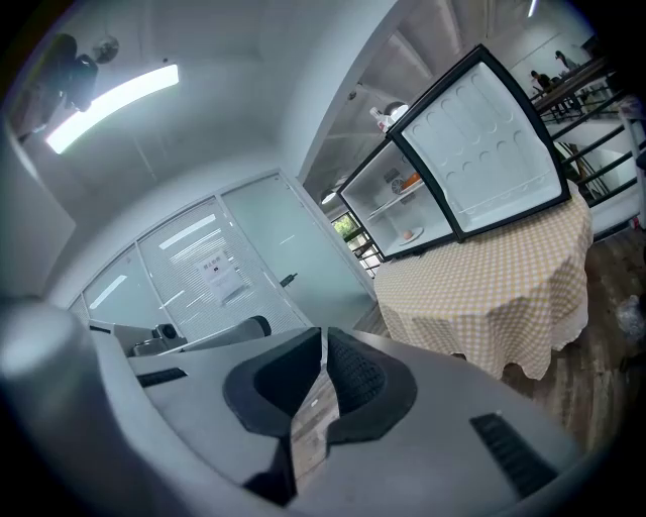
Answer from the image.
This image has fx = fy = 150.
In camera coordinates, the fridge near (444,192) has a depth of 0.39 m.
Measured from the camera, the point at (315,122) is 1.34 m away.
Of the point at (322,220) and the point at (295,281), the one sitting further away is the point at (322,220).
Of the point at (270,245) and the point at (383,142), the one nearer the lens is the point at (383,142).
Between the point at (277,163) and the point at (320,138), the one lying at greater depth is the point at (277,163).
